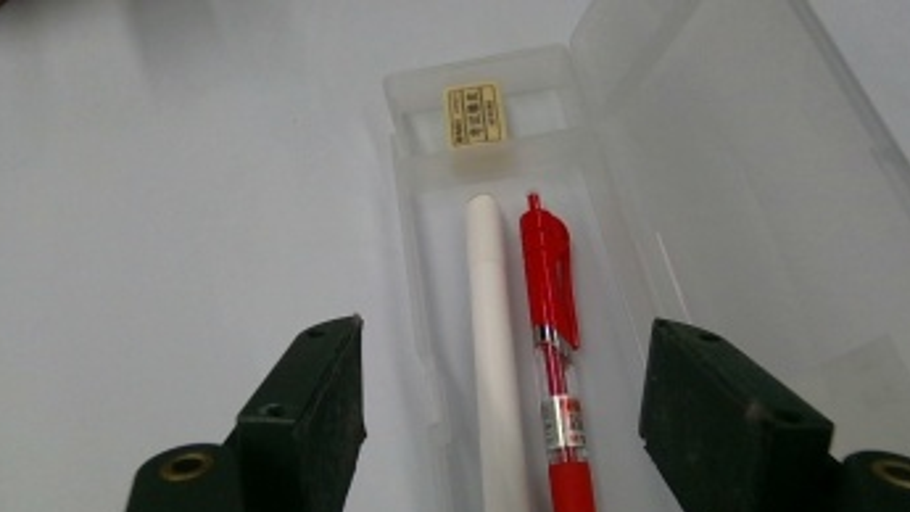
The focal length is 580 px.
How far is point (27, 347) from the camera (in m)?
0.209
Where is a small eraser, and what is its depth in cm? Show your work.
Location: (476, 114)
Opposite edges: (447, 117), (502, 111)
Span in pixels = √((502 − 447)² + (117 − 111)²) = 55 px
Physical span ≈ 2.1 cm
Depth = focal length × physical span / span in pixels = 580 × 2.1 / 55 = 22.1 cm
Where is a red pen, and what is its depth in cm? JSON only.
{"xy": [563, 397], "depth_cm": 16.9}
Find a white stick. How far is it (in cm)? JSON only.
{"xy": [489, 384], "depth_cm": 18.1}
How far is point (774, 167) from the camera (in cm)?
20.7
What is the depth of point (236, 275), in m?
0.212
